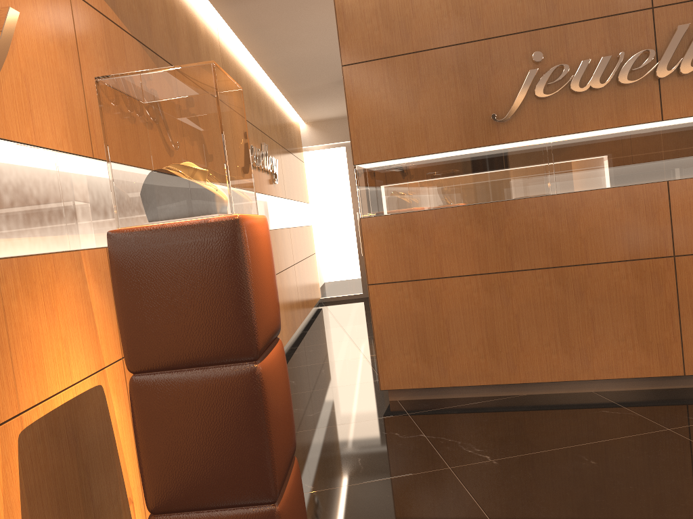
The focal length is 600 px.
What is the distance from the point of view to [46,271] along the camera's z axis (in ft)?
7.28

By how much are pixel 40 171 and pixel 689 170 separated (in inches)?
153

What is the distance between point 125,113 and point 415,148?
2781 mm

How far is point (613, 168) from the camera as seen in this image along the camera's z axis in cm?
413

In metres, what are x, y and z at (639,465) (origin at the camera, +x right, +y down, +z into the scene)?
(1.52, 1.07, 3.11)

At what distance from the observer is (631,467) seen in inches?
122

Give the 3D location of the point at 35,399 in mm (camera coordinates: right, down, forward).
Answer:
(-1068, 480, 2062)

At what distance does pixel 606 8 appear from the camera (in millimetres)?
4046

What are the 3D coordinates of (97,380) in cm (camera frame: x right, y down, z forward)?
(-104, 51, 250)

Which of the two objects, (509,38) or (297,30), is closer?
(509,38)

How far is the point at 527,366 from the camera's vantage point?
438cm

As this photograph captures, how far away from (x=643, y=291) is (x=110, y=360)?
345 centimetres

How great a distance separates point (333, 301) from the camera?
11103mm

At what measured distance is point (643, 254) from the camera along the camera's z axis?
4126 millimetres

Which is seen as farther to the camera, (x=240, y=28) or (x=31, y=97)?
(x=240, y=28)

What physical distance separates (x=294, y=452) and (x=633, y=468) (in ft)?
6.12

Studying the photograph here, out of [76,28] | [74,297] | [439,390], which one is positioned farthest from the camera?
[439,390]

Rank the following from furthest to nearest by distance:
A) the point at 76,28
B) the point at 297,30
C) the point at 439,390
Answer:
1. the point at 297,30
2. the point at 439,390
3. the point at 76,28

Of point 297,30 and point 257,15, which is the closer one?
point 257,15

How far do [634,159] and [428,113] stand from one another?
145 cm

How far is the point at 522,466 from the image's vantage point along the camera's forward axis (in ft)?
10.7

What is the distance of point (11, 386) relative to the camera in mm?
1940

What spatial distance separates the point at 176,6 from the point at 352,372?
11.4 feet
